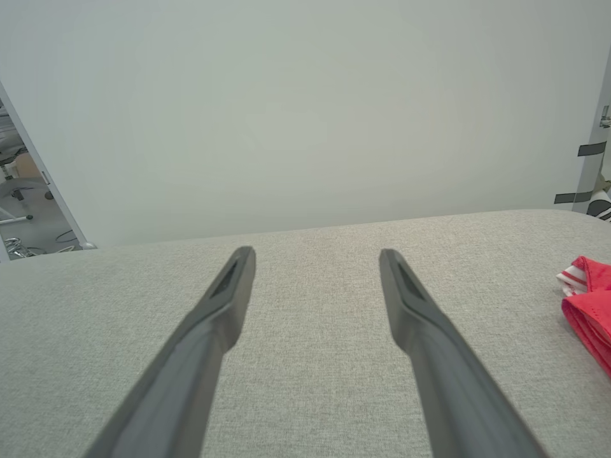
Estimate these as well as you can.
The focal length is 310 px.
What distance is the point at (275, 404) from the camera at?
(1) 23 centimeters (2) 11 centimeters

1

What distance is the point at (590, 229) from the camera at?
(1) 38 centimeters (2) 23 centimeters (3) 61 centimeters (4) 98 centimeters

1

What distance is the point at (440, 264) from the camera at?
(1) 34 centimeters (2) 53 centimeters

1

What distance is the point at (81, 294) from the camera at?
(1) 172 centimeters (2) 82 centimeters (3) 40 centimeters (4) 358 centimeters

3

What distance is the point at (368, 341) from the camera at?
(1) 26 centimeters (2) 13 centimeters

1

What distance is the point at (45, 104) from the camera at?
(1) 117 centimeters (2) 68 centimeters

2

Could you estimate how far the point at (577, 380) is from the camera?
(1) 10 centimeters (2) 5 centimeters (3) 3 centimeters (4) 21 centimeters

4

